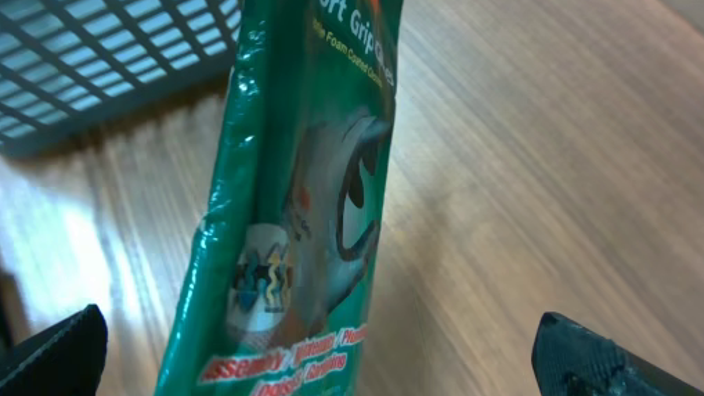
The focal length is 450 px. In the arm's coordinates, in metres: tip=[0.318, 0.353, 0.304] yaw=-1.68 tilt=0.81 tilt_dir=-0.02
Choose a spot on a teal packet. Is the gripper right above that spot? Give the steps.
Teal packet: pixel (260, 280)
Going straight down, the gripper lands at: (354, 343)
Gap right in the image ≈ -0.019 m
Gap up in the image ≈ 0.014 m
Image right, in the arm's axes = (cos(yaw), sin(yaw)) = (cos(-1.68), sin(-1.68)) = (-0.109, -0.994)
Image up, in the arm's axes = (-sin(yaw), cos(yaw)) = (0.994, -0.109)
Move = gap right · image right + gap up · image up = -0.019 · (-0.109, -0.994) + 0.014 · (0.994, -0.109) = (0.016, 0.017) m
Target = tip + move = (0.318, 0.353) + (0.016, 0.017) = (0.334, 0.370) m
Distance to move = √(0.016² + 0.017²) = 0.023 m
Lined up (within 0.02 m)? 0.023 ≥ 0.02, so no
